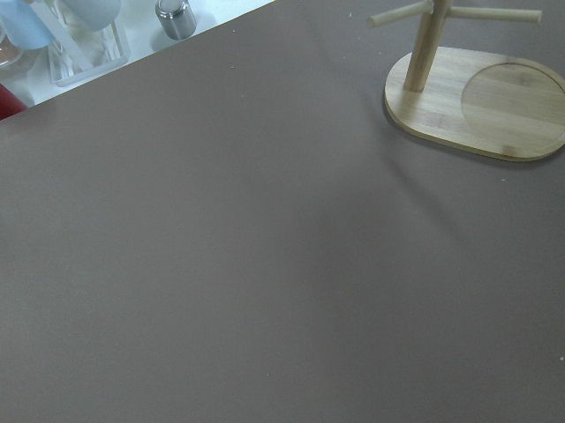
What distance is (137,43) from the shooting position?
28.22 inches

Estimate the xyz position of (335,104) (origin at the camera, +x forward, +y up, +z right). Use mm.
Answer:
(513, 137, 65)

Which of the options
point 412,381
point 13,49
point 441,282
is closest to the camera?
point 412,381

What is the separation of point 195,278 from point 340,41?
0.358m

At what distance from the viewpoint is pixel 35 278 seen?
476mm

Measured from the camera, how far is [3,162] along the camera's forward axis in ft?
1.766

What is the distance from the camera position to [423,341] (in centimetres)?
40.8

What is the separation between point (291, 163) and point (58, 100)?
0.341 metres

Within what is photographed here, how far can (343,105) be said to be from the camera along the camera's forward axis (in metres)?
0.511

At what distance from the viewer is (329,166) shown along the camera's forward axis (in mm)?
484

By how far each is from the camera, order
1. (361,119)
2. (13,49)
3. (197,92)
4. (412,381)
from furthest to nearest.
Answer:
(13,49)
(197,92)
(361,119)
(412,381)

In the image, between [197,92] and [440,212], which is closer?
[440,212]

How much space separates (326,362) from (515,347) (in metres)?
0.183

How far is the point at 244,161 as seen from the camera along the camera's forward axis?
1.637ft

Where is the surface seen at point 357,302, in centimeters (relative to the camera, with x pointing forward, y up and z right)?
(42.7, -9.2, 7.7)

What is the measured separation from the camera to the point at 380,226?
453mm

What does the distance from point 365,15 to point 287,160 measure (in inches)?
9.42

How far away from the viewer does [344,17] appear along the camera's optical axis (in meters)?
0.558

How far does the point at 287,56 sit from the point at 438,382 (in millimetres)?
426

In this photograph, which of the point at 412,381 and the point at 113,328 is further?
the point at 113,328

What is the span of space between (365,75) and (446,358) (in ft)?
1.132

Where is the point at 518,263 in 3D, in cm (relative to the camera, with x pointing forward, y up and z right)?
(42.3, -5.2, 24.3)

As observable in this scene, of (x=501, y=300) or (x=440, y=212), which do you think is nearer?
(x=501, y=300)
